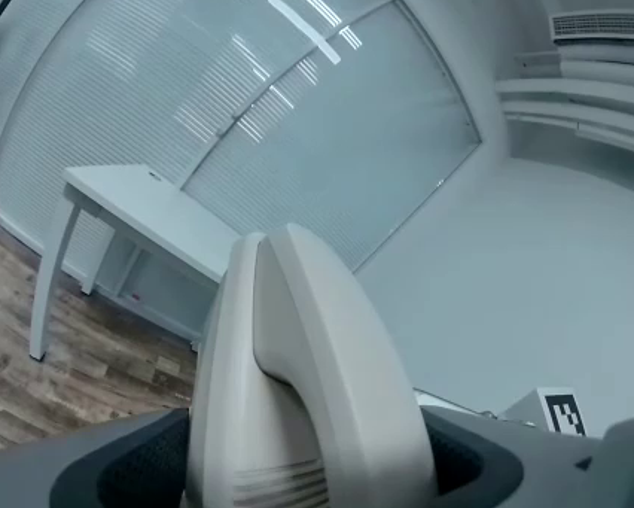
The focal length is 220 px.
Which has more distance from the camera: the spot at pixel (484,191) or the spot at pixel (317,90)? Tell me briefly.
The spot at pixel (484,191) is further.
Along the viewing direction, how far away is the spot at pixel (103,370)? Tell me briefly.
The depth is 650mm.
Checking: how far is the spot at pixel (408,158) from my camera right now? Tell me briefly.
The spot at pixel (408,158) sits about 1322mm away.
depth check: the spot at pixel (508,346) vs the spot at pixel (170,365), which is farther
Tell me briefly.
My answer is the spot at pixel (170,365).
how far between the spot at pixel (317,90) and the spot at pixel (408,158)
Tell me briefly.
Around 651mm.
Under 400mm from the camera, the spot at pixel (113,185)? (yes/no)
no
